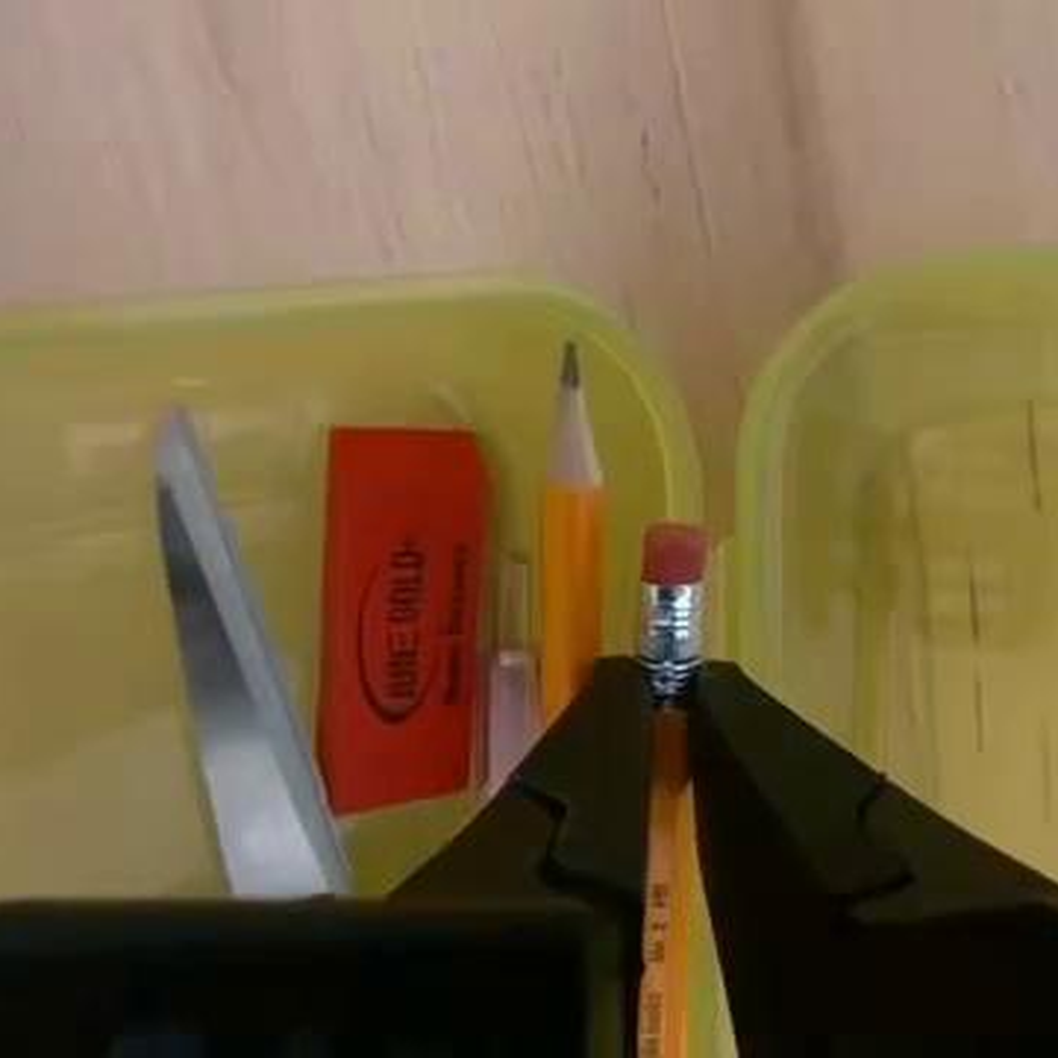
1. From the camera's viewpoint, should the scissors blade at pixel (227, 692) be moved left or right to close the sideways gap to the orange pencil at pixel (671, 636)?
right
2. Imagine a barrier running down the left edge of the frame. Which would be nearer to it sideways, the scissors blade at pixel (227, 692) or the orange pencil at pixel (671, 636)?
the scissors blade
